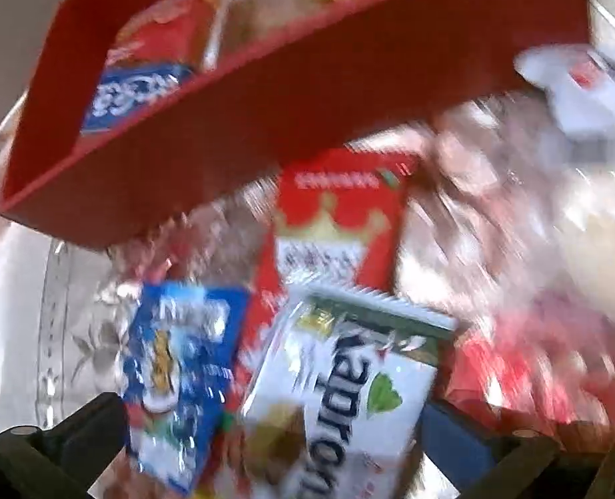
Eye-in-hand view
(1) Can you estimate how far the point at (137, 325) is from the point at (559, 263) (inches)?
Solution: About 7.4 inches
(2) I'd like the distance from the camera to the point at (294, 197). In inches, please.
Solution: About 8.1 inches
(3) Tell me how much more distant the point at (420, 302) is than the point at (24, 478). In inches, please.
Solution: About 4.2 inches
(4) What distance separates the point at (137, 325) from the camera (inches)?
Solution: About 9.0 inches
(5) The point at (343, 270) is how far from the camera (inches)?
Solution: About 7.2 inches
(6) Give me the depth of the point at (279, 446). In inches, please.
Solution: About 6.7 inches
